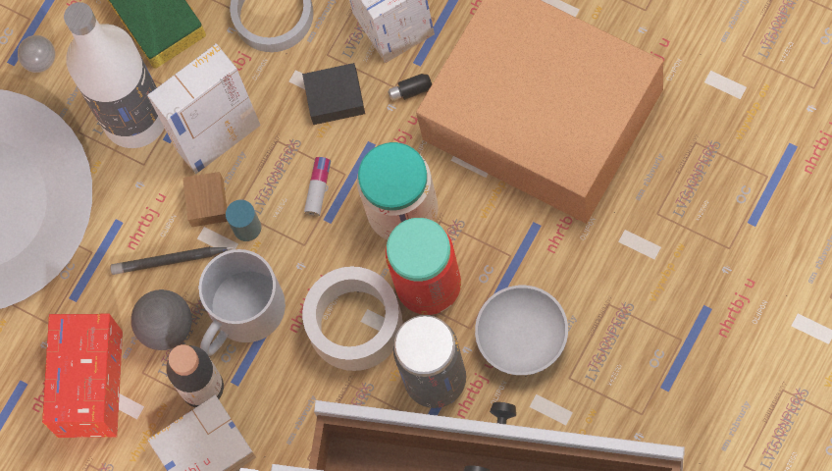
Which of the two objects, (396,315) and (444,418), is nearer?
(444,418)

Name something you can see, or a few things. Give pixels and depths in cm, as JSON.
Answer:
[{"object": "mug", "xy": [239, 298], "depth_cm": 281.9}]

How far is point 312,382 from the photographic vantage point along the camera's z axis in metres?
2.79

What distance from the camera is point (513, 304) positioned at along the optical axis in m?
2.78

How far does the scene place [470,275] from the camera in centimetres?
280.8

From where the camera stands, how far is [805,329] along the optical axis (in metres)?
2.76

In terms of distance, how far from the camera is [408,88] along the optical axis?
2.86 meters

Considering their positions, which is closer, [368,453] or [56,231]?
[368,453]

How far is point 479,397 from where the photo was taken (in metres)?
2.77

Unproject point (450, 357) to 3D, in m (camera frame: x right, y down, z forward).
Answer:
(0.036, 0.126, 2.633)

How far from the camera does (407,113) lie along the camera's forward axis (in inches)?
113.07

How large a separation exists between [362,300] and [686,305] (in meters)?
0.35

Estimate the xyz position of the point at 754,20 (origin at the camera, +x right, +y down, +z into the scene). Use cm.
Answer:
(38.2, -24.2, 287.0)

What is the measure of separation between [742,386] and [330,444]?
0.45 m

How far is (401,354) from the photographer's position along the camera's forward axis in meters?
2.64

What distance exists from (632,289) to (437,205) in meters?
0.23

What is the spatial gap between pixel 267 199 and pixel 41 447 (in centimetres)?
37.1
